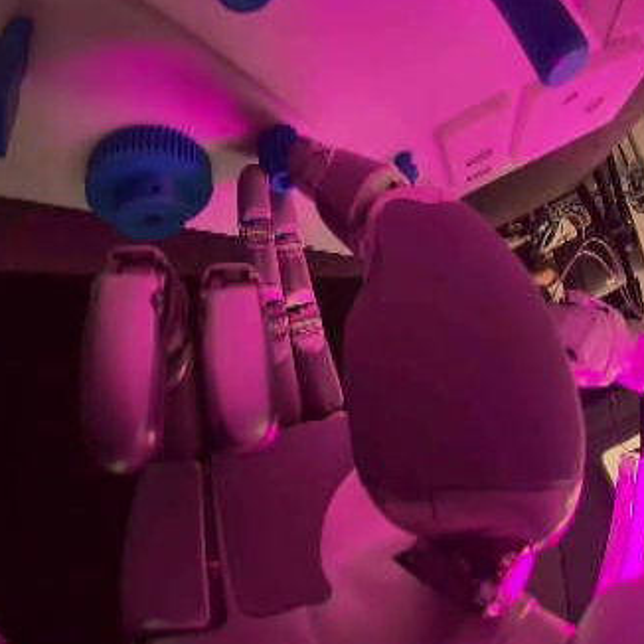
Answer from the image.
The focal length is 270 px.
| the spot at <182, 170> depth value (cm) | 10.0 |
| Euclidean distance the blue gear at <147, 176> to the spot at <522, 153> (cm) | 29.8 |
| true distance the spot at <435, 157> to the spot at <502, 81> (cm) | 7.2 |
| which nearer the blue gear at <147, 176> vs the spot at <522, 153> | blue gear at <147, 176> |
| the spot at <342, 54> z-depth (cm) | 7.7 |
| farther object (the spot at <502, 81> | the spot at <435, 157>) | spot at <435, 157> |
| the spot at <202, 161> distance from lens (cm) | 10.6 |
